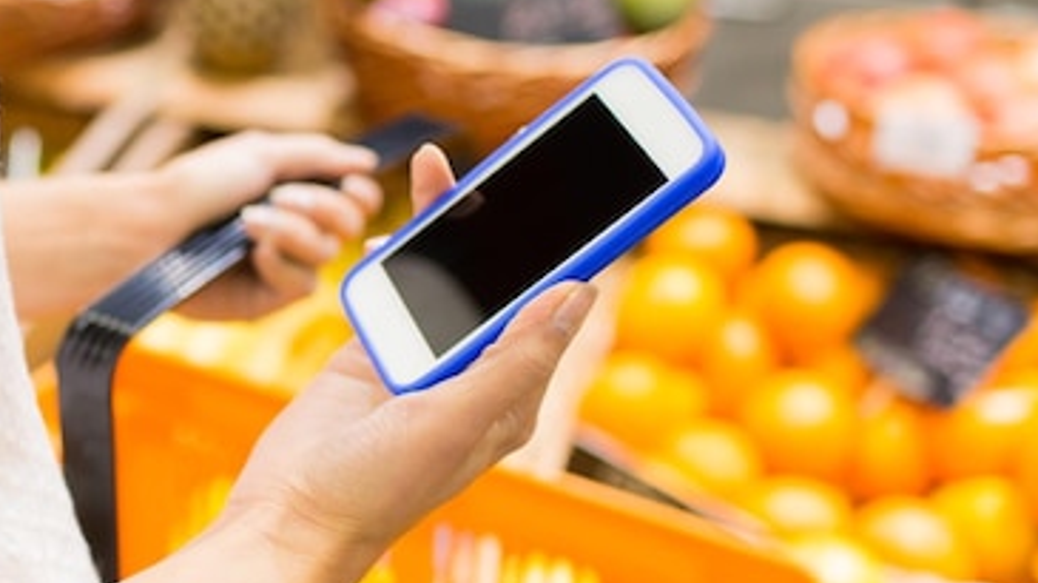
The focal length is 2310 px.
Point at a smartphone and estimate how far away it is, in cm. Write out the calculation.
Location: (530, 223)
Edge pixels: (365, 345), (686, 103)
Span in pixels = sqrt((686 - 365)^2 + (345 - 103)^2) = 402 px
Actual span: about 12.6 cm
Depth = focal length * actual span / span in pixels = 2310 * 12.6 / 402 = 72.4 cm
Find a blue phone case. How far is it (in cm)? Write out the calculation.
Location: (581, 257)
Edge pixels: (368, 354), (701, 120)
Span in pixels = sqrt((701 - 368)^2 + (354 - 120)^2) = 407 px
Actual span: about 12.2 cm
Depth = focal length * actual span / span in pixels = 2310 * 12.2 / 407 = 69.2 cm
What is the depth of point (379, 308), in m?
0.742
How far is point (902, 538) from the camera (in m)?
0.995
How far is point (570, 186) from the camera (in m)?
0.720
